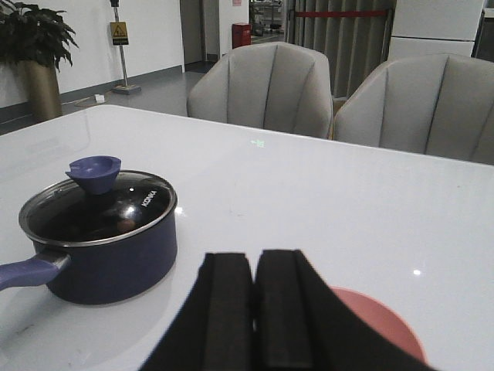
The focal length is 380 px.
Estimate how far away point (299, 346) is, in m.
0.075
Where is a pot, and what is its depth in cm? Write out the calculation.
Location: (100, 227)
Opposite edges: (80, 303), (106, 156)
Apparent size = √((106 − 80)² + (303 − 156)²) = 149 px
Real size ≈ 16.7 cm
Depth = focal length × real size ÷ apparent size = 380 × 16.7 ÷ 149 = 42.6 cm
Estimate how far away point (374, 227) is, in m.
0.568
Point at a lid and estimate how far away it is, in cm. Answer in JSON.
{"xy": [64, 216], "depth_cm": 41.4}
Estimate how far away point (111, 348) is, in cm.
37.3
